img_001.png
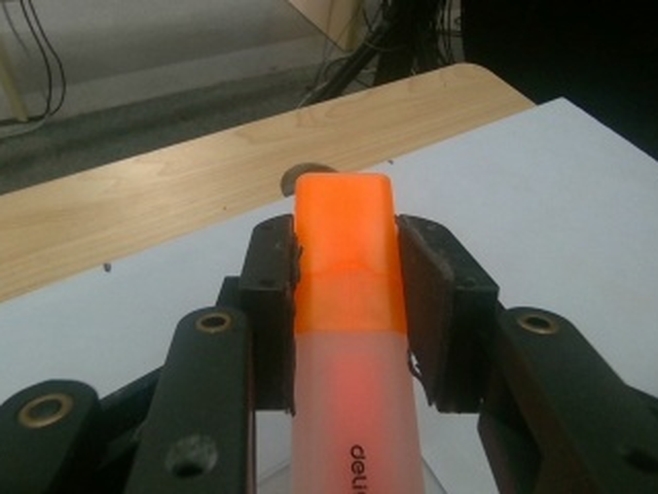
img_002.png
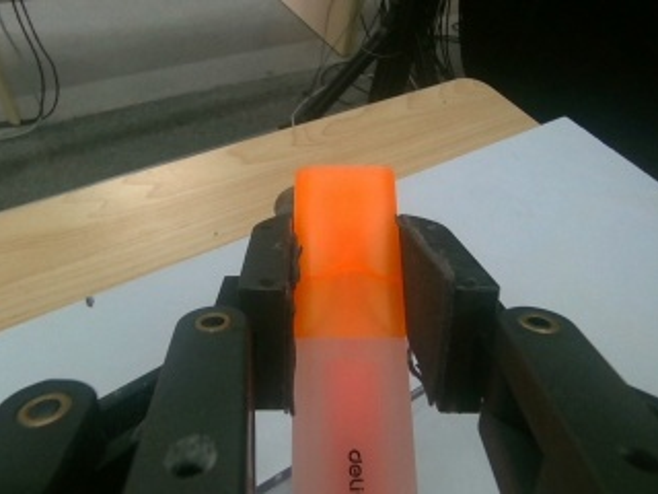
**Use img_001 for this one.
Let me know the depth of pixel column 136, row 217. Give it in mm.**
289 mm

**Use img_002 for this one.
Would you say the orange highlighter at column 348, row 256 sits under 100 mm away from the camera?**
yes

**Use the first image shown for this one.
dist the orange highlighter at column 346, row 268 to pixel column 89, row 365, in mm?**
177 mm

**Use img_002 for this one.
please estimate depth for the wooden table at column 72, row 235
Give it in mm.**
272 mm

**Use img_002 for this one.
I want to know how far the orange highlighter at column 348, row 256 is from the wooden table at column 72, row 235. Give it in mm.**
249 mm

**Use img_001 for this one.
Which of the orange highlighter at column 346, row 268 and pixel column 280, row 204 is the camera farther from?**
pixel column 280, row 204

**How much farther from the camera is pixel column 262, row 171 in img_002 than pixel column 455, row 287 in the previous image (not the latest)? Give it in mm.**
261 mm

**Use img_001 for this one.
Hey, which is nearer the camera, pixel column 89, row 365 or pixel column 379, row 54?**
pixel column 89, row 365

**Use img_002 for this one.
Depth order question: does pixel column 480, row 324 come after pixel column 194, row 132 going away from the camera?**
no

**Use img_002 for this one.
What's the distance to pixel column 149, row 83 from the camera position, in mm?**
1470 mm

